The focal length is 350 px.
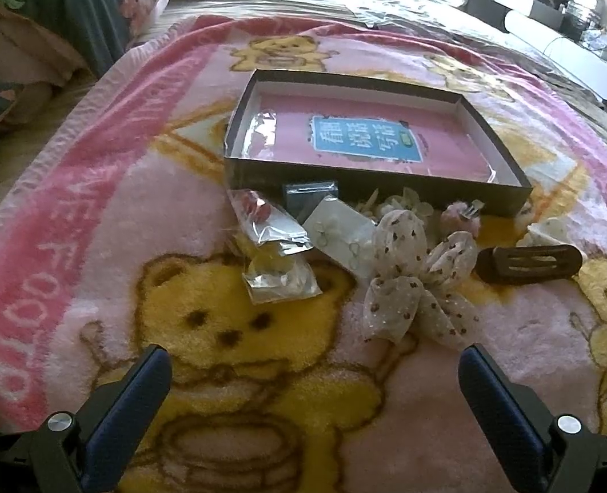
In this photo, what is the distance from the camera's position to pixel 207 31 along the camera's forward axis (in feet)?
1.987

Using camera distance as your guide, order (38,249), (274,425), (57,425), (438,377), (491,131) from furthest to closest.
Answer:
(491,131), (38,249), (438,377), (274,425), (57,425)

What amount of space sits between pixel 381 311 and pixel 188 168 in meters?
0.237

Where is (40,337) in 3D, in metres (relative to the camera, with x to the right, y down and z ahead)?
(-0.191, 0.064, 0.197)

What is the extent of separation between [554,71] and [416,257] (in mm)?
1081

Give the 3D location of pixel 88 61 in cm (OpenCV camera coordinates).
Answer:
(-33.1, -28.6, 41.3)

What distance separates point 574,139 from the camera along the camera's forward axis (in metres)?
0.498

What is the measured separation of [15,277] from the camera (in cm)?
22.4

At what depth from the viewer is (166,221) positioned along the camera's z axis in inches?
11.07

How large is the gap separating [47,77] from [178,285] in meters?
0.491

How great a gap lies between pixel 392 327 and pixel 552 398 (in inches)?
5.88

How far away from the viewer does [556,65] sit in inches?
56.28

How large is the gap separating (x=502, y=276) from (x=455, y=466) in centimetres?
15.2

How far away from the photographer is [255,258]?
0.241 m

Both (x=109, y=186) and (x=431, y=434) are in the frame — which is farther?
(x=109, y=186)

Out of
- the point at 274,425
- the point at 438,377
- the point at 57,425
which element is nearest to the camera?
the point at 57,425

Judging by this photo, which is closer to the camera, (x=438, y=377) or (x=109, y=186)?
(x=438, y=377)

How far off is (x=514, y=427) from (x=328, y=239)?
0.198 m

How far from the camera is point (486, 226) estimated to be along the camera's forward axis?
309mm

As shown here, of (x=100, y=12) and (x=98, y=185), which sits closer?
(x=98, y=185)

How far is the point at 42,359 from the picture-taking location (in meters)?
0.187

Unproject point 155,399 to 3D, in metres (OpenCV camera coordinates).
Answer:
(-0.046, 0.047, 0.095)

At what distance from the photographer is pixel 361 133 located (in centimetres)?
39.0
